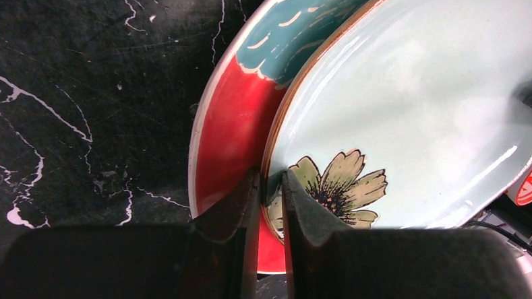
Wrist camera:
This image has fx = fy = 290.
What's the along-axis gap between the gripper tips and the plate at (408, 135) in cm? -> The plate at (408, 135) is 3.1 cm ahead.
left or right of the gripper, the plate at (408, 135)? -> The plate at (408, 135)? right.
